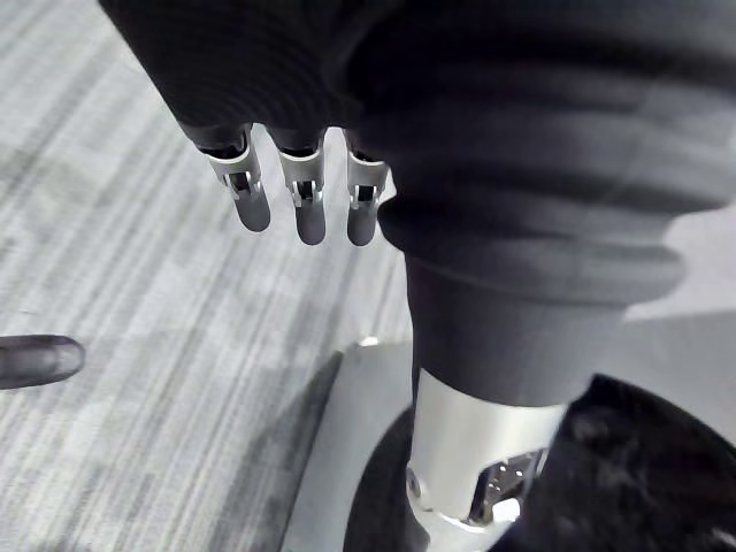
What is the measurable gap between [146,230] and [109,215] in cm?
5.0

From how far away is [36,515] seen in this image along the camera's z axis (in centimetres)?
43.2

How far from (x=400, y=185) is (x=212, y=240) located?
2.054 feet

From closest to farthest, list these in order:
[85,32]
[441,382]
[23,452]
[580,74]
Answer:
[580,74] < [441,382] < [23,452] < [85,32]

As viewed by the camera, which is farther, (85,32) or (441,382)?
(85,32)

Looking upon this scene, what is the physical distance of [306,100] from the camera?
0.073 metres

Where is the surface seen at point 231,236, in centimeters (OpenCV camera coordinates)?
(-26.5, -9.2, 63.3)

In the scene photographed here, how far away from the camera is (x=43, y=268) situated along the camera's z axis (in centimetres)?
47.6

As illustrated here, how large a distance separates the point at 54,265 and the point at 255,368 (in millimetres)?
321

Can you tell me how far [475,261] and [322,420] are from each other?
26.87 inches

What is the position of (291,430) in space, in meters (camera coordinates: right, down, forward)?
(-0.156, 0.263, 0.635)

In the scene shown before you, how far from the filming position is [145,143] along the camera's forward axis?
0.577 m

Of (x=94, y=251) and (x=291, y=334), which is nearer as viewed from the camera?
(x=94, y=251)

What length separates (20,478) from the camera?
0.429 metres

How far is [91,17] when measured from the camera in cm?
56.0

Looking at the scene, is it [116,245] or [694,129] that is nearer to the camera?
[694,129]

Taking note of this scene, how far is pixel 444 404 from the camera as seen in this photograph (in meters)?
0.070

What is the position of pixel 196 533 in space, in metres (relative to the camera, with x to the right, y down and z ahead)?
(-0.273, 0.373, 0.525)

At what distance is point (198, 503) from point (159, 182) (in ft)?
1.689

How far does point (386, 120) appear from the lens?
0.189 feet

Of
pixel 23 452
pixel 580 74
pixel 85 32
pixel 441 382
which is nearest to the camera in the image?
pixel 580 74

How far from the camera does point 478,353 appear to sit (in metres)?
0.061

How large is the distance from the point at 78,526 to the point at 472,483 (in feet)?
2.039
